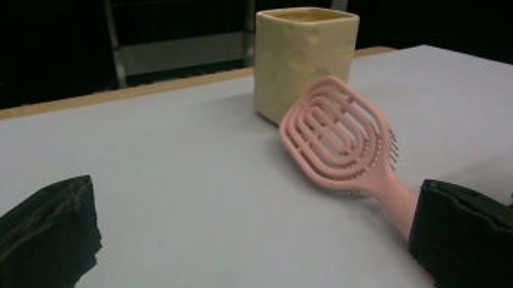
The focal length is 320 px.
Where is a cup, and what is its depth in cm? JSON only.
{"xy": [305, 61], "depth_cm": 30.4}
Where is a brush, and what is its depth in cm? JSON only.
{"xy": [341, 141], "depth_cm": 28.4}
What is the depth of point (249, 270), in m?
0.203
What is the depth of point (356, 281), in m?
0.195
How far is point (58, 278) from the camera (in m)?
0.073
